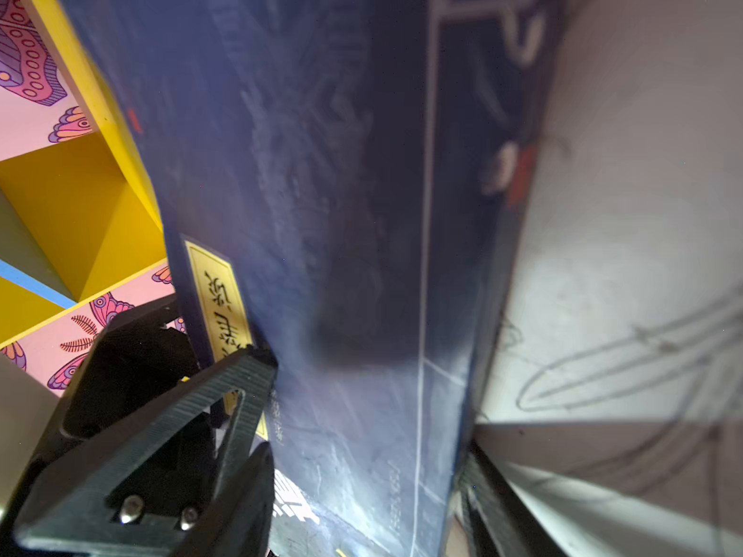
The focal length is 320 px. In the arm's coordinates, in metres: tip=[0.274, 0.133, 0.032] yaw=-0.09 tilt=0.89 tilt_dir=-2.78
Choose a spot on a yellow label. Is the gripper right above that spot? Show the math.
Yellow label: at (214, 275)
Going straight down, the gripper lands at: (384, 437)
Error right in the picture ≈ -0.078 m
Error up in the picture ≈ 0.016 m
Picture right, in the arm's axes = (cos(yaw), sin(yaw)) = (cos(-0.09), sin(-0.09)) = (0.996, -0.090)
Picture up, in the arm's axes = (-sin(yaw), cos(yaw)) = (0.090, 0.996)
Move = error right × picture right + error up × picture up = -0.078 × (0.996, -0.090) + 0.016 × (0.090, 0.996) = (-0.076, 0.023) m
Goal = tip + move = (0.274, 0.133) + (-0.076, 0.023) = (0.198, 0.156) m
Length of the move = √((-0.076)² + 0.023²) = 0.079 m
Lined up (within 0.02 m)? 0.079 ≥ 0.02, so no
